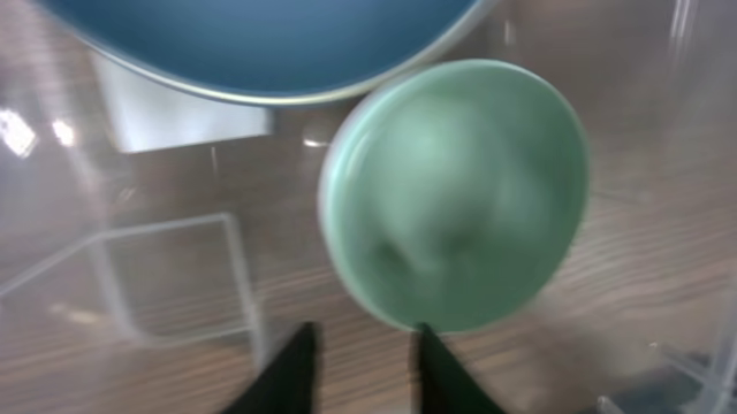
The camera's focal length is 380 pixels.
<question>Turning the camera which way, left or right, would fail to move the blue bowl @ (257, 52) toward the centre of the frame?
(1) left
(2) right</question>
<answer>(2)</answer>
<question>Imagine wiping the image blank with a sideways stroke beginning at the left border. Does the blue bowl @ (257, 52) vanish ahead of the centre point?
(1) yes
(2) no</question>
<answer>(1)</answer>
